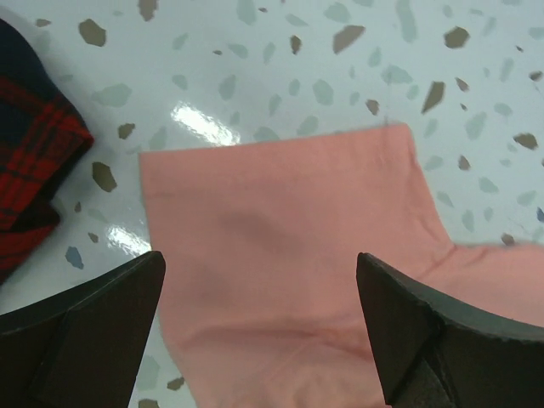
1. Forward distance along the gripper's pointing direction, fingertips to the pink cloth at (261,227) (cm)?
5.8
